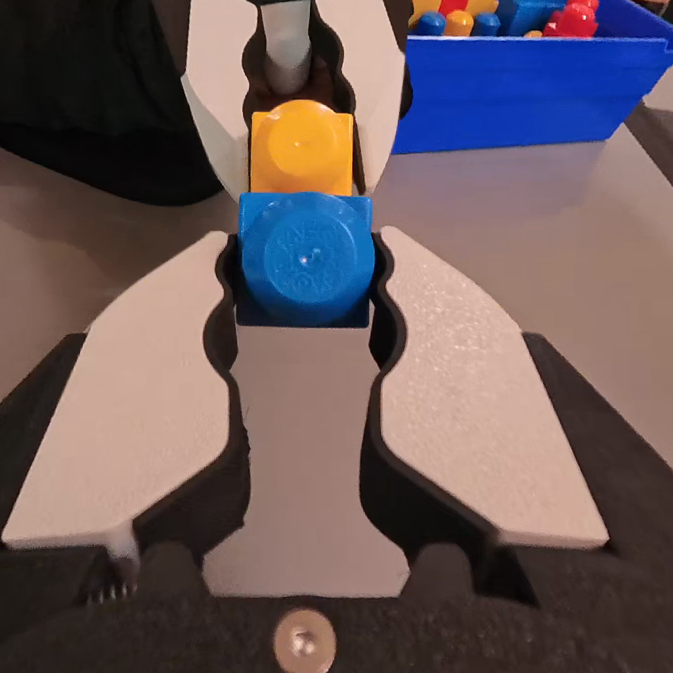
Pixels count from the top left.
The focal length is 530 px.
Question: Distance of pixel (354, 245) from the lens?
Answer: 0.104 m

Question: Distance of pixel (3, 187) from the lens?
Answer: 0.320 m

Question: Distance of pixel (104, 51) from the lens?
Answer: 0.292 m

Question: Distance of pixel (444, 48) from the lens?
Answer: 0.345 m

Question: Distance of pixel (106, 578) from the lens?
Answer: 0.065 m

